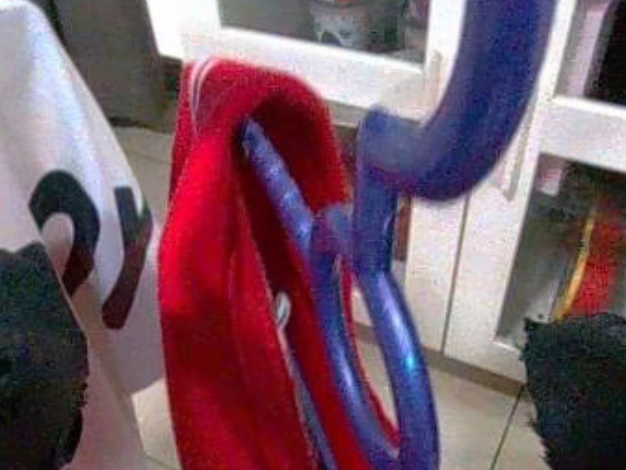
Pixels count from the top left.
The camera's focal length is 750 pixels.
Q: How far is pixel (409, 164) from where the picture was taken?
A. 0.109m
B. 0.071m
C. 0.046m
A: B.
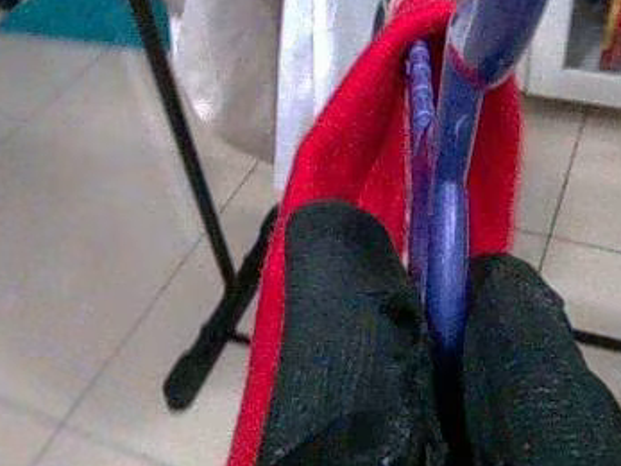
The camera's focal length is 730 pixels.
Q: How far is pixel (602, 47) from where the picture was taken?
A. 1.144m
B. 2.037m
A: A.
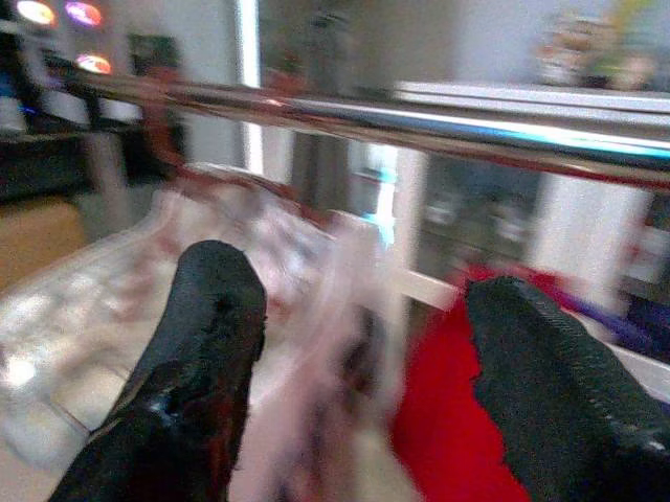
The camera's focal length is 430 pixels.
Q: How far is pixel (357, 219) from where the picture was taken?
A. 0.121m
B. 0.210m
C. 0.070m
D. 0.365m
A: D.
